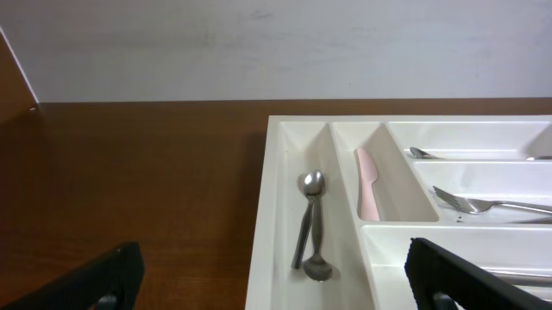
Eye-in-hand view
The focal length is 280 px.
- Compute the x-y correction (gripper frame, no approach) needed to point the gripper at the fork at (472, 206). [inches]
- Right 9 inches, down 5 inches
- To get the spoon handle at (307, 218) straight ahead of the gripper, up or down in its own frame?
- Down
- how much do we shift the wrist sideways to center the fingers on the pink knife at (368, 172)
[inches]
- Right 5 inches
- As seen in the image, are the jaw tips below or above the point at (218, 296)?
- Above
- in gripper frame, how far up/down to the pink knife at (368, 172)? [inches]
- Down 5 inches
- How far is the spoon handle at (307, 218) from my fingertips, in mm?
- 235 millimeters
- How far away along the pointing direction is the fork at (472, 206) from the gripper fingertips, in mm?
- 198 millimeters
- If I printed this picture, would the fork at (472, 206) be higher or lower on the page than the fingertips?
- Higher
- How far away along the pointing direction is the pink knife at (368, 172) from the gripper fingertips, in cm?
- 26 centimeters
